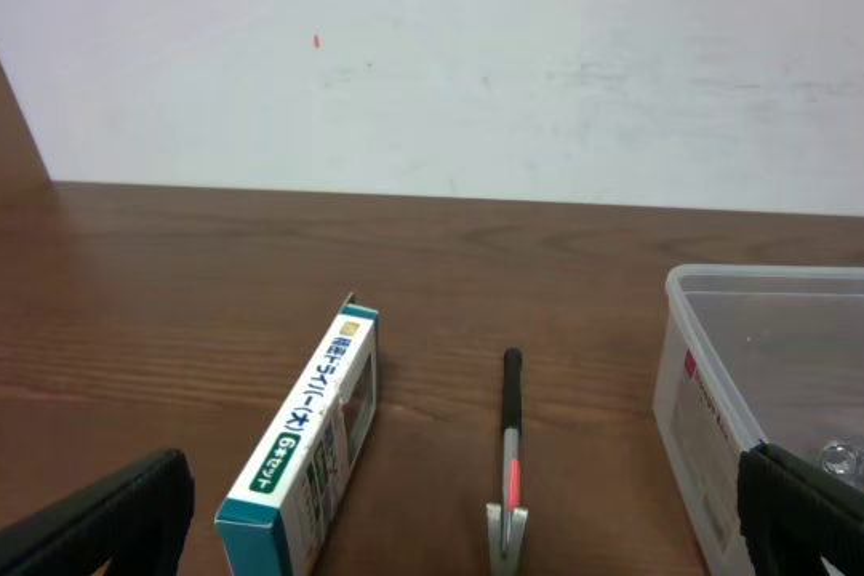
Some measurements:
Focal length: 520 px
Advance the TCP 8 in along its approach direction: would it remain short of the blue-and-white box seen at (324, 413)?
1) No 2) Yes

1

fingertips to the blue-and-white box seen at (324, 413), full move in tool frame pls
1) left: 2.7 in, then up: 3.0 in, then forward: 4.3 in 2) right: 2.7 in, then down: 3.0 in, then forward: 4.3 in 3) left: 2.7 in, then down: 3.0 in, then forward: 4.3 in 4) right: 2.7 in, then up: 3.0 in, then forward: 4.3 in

3

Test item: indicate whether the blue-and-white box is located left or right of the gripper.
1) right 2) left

2

